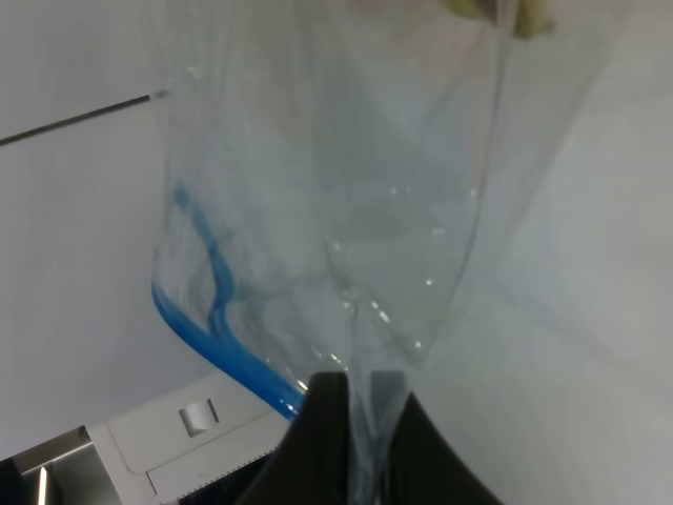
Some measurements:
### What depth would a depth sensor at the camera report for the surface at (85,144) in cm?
64.7 centimeters

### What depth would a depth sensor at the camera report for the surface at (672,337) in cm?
21.8 centimeters

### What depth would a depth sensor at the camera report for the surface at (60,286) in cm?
68.4 centimeters

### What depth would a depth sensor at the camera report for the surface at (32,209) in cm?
65.2 centimeters

